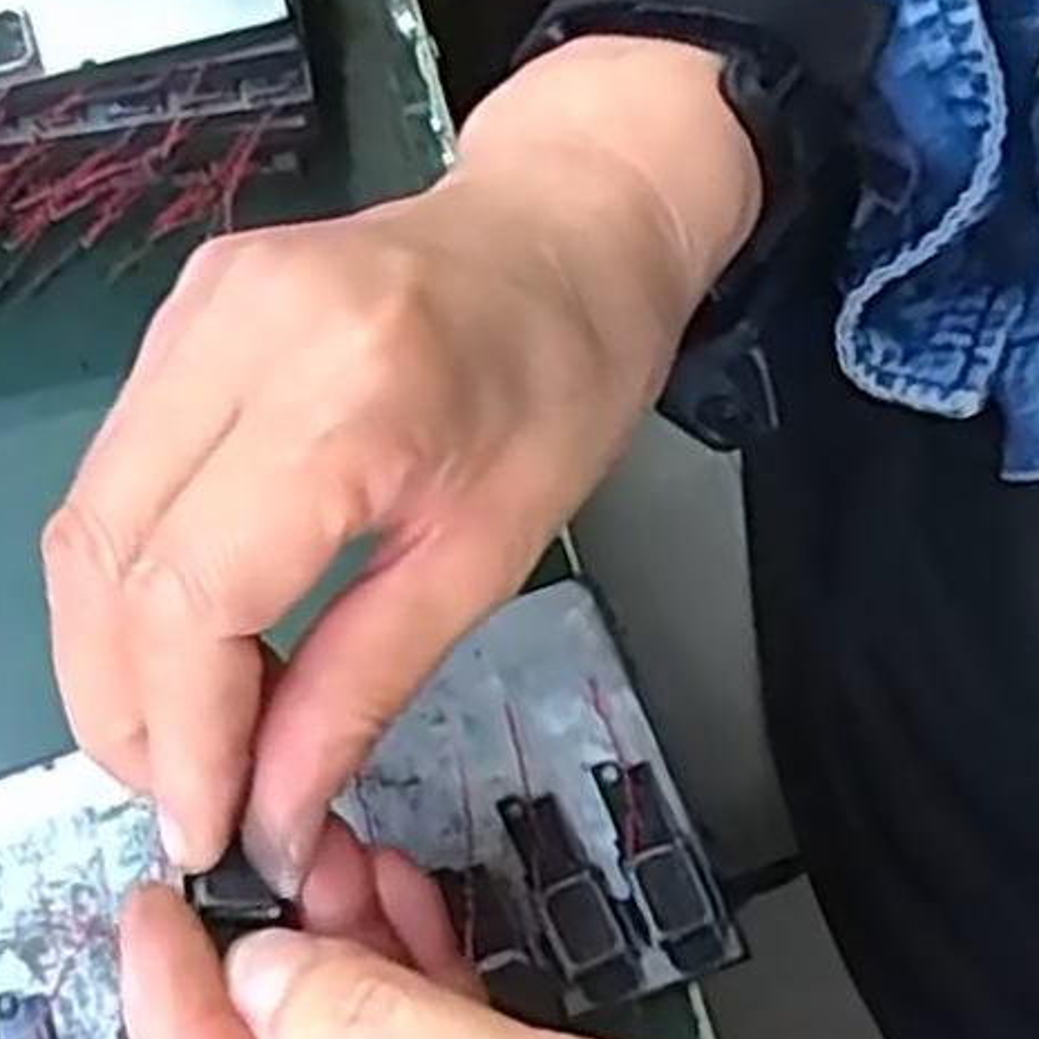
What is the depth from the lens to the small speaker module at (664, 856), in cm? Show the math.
Opposite edges: (612, 762), (711, 967)
True size across the line of sight ≈ 4.4 cm
Size in pixels = √((711 − 612)² + (967 − 762)²) = 228 px
Focal length ≈ 1530 px
Depth = focal length × true size ÷ size in pixels = 1530 × 4.4 ÷ 228 = 29.5 cm
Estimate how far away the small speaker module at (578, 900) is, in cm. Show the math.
Opposite edges: (519, 795), (615, 1003)
True size across the line of sight ≈ 4.4 cm
Size in pixels = √((615 − 519)² + (1003 − 795)²) = 229 px
Depth = focal length × true size ÷ size in pixels = 1530 × 4.4 ÷ 229 = 29.4 cm
